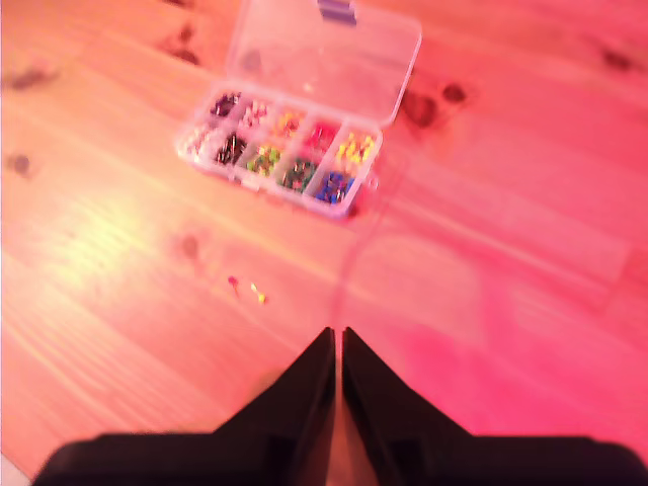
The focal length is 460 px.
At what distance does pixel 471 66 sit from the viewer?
312 millimetres

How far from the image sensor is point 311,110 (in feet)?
0.995

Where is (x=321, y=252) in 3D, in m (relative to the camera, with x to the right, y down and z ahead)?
(-0.006, 0.004, 0.274)

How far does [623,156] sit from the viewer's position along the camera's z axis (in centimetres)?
26.9

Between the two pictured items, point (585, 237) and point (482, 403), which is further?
point (585, 237)

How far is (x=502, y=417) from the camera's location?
0.224m

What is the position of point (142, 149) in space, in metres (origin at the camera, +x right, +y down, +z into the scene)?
(-0.134, -0.068, 0.326)

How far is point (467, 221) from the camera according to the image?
0.268 metres

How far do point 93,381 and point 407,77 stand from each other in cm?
25.9

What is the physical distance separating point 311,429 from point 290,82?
0.948 feet

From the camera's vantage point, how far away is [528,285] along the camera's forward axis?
0.813 ft

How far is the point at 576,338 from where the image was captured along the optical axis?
23.4cm

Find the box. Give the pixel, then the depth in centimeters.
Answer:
[289, 152], 29.1 centimeters

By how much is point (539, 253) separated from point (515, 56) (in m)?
0.144

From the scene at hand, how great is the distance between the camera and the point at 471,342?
24.0 centimetres

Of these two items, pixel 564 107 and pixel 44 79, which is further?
pixel 44 79

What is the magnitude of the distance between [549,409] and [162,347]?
208 millimetres

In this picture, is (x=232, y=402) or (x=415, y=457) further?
(x=232, y=402)
